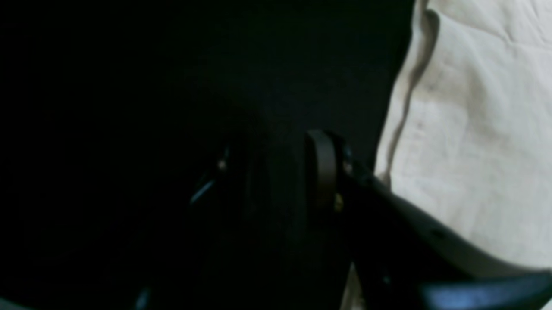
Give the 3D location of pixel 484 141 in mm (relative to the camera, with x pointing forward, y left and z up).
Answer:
(144, -127, 10)

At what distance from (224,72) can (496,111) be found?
170 mm

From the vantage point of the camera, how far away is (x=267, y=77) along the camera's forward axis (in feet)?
0.458

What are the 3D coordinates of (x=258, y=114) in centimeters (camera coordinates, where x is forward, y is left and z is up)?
(13.9, 1.3, 2.6)

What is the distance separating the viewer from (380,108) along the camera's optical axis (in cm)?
14.0

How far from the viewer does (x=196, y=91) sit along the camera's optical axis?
13.9 centimetres

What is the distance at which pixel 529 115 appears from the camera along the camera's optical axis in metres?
0.145

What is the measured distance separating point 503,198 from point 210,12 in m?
0.212

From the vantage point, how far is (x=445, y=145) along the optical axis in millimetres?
141

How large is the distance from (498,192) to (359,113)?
0.326 feet

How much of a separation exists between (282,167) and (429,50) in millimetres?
112

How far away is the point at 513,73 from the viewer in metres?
0.145

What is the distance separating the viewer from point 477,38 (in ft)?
0.474

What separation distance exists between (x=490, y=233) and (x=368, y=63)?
0.129 metres

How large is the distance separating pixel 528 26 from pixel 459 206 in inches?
4.91

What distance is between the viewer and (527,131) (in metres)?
0.144

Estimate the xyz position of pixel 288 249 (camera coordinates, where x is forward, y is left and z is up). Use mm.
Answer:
(139, -4, -55)

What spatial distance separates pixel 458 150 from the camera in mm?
142
